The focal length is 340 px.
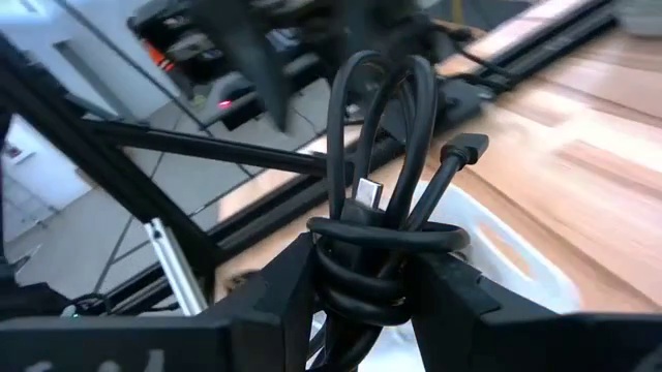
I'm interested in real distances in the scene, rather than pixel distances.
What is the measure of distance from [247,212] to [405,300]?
17.44 inches

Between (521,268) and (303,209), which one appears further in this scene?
(303,209)

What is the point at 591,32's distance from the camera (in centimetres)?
43.3

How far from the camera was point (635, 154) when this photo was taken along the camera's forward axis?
0.287 m

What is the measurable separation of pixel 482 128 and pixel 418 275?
37.4cm

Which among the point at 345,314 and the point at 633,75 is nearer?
the point at 345,314

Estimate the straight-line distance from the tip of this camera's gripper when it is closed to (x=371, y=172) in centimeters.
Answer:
34.7

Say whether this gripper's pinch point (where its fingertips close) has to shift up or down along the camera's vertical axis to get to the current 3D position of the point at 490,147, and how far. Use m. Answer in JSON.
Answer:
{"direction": "up", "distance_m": 0.063}

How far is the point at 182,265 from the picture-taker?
0.407 meters

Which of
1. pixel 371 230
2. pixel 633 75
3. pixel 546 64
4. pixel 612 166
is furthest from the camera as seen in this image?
pixel 546 64

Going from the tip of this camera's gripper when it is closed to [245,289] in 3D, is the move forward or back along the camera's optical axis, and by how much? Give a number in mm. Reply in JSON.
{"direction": "back", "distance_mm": 41}

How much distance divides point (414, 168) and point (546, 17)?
60.5cm

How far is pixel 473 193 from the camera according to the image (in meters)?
0.340

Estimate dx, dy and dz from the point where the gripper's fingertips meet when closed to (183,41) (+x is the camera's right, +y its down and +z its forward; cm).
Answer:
(-10.0, -10.6, 9.2)

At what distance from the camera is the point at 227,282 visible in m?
0.438

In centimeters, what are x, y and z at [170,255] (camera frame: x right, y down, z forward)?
(-19.4, 8.3, 40.3)

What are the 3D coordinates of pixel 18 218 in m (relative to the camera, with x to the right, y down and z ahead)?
(-3.489, 0.354, 3.700)

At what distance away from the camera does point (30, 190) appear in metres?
3.701

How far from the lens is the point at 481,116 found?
0.426 m

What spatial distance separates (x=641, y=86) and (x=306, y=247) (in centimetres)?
42.6

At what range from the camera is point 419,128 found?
91 mm

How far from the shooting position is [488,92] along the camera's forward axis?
43.3 centimetres

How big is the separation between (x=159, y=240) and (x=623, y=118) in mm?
519

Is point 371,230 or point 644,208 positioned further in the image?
point 644,208

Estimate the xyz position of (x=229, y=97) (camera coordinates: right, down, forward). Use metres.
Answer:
(-0.296, -0.260, 0.974)

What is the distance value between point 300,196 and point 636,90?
40.0 centimetres

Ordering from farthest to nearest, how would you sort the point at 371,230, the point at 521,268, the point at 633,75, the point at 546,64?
the point at 546,64 → the point at 633,75 → the point at 521,268 → the point at 371,230
